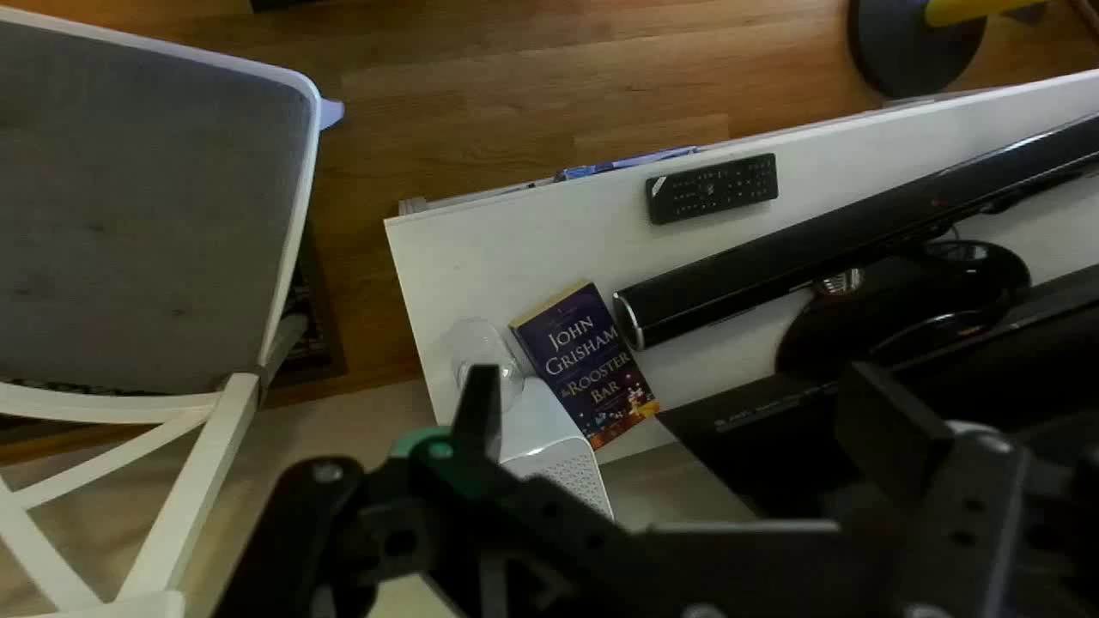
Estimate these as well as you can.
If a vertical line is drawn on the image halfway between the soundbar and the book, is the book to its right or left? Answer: left
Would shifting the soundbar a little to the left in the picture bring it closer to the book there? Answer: yes
